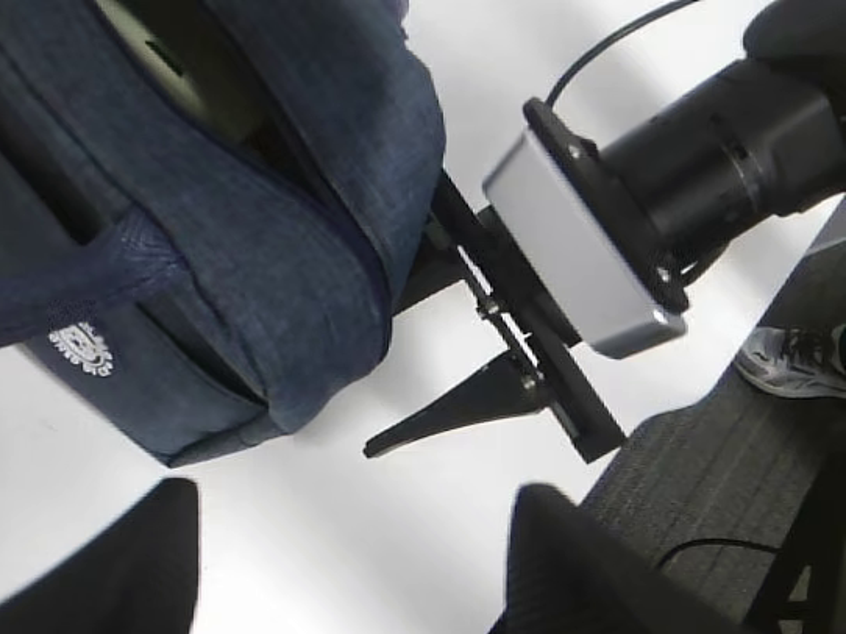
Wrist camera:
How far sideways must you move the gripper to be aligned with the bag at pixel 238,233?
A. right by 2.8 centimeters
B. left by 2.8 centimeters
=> B. left by 2.8 centimeters
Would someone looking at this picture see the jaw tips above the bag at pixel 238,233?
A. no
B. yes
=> A. no
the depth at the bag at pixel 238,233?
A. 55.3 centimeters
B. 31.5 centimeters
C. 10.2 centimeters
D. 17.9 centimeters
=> D. 17.9 centimeters
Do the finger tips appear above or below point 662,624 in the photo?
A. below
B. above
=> B. above
